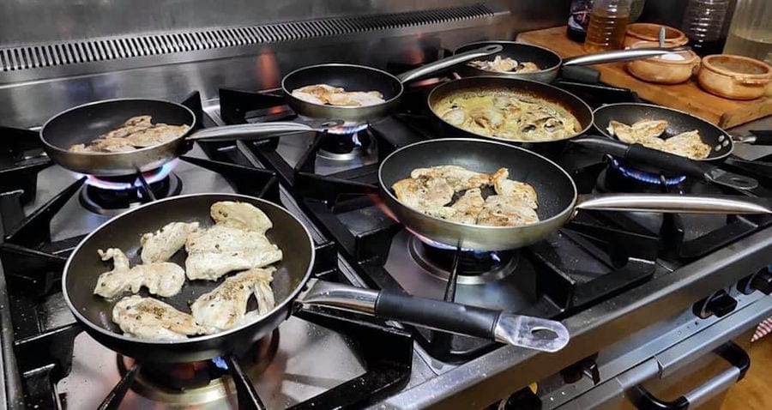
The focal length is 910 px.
### what is distance of the pan interior at (191, 289) to the camera
No need to be exact.
0.9 meters

### The pan rim at (196, 338) and the cooked chicken fillet at (228, 262): which of them is farther from the lens?
the cooked chicken fillet

### depth of the pan handle at (443, 315)
No need to be exact.
0.8 meters

### Looking from the camera, how much further away is the spot at pixel (524, 5) than the terracotta bowl at (664, 66)? No need to be exact.
0.2 meters

